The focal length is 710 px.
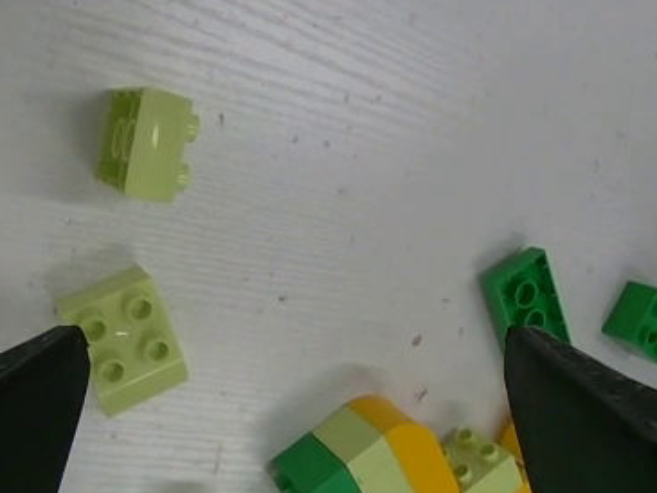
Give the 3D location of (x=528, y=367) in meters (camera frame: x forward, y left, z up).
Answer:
(0.134, -0.038, -0.023)

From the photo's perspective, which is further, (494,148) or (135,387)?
(494,148)

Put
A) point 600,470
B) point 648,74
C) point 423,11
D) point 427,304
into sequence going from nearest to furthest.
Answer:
point 600,470, point 423,11, point 427,304, point 648,74

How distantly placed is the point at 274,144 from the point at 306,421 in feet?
0.381

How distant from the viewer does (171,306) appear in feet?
0.847

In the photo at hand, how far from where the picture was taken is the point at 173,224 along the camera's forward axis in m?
0.253

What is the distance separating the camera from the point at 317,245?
0.282 metres

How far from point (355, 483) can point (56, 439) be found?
16.2cm

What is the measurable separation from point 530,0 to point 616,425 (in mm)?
255

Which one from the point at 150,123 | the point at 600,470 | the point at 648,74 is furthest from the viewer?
the point at 648,74

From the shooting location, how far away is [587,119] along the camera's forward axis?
0.337 m

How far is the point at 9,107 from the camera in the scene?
22.1 centimetres

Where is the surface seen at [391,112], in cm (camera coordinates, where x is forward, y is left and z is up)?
(28.6, -2.5, 5.4)

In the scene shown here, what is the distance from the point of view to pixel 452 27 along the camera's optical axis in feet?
0.961

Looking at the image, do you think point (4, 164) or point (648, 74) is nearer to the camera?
point (4, 164)

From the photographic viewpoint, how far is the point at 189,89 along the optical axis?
24.7 cm

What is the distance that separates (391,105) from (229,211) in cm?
8.0

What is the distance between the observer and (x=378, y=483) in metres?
0.278

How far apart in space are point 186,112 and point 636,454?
15.8 centimetres

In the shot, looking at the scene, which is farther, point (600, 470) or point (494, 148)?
point (494, 148)

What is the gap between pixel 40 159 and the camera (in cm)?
22.8

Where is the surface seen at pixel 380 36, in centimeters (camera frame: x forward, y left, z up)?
(27.8, -2.0, 8.2)

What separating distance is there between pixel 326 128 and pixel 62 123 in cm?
9.7
